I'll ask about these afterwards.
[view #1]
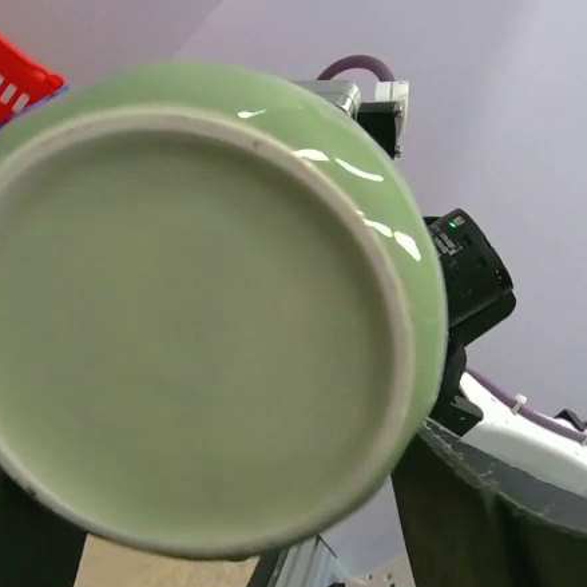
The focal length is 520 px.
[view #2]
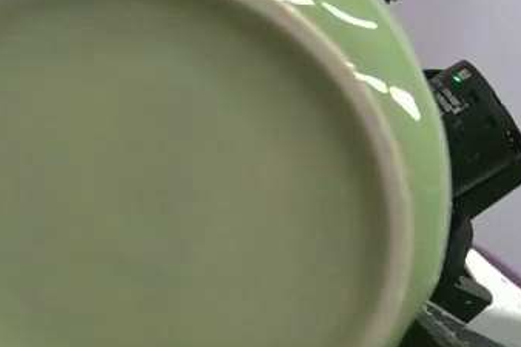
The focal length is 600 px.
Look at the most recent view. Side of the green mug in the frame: left.
